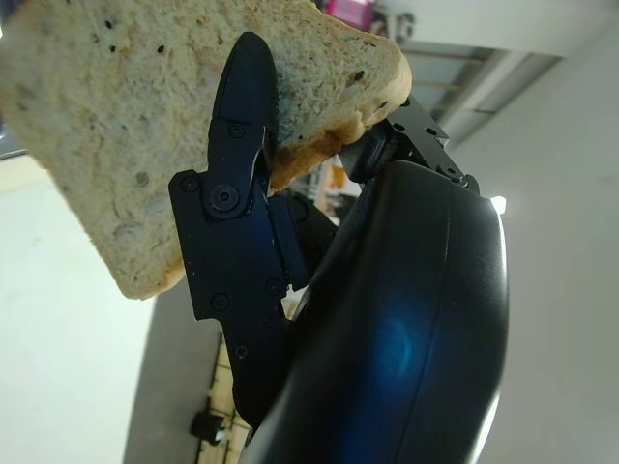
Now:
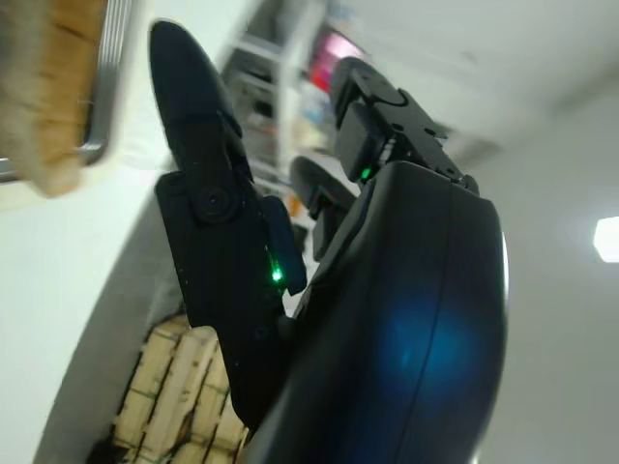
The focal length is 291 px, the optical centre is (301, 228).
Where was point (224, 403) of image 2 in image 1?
hidden
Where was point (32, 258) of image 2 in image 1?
[85, 253]
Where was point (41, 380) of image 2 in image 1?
[120, 360]
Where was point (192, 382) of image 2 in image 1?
hidden
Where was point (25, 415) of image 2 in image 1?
[112, 392]
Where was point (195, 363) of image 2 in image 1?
hidden
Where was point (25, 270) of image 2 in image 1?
[81, 264]
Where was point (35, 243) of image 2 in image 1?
[84, 238]
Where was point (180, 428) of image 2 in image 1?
hidden
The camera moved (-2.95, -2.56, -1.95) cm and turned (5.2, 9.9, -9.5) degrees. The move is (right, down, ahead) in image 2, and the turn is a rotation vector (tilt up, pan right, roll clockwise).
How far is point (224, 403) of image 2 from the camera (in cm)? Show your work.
Same point in image 1: hidden, so can't triangulate
Depth ~ 316.0 cm
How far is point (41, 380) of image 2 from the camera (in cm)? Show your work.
Same point in image 1: (120, 360)
Lens distortion: too large to triangulate
Depth ~ 44.3 cm
